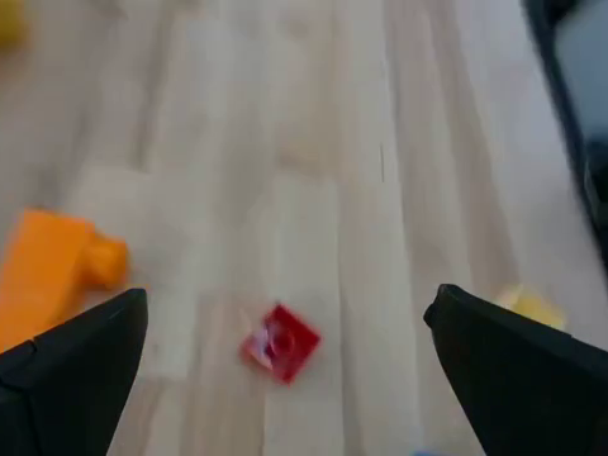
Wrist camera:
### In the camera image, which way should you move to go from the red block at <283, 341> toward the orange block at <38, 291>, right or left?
left

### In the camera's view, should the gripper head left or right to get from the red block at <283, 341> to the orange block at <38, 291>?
left

